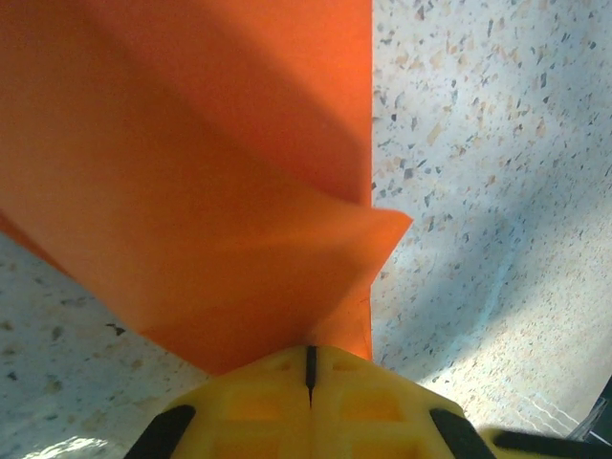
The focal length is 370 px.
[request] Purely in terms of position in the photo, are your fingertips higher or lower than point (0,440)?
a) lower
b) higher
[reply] b
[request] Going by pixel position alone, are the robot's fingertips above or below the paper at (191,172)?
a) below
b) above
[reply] a
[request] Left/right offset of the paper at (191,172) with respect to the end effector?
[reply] left: 19 mm
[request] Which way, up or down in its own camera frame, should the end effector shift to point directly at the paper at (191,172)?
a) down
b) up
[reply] b
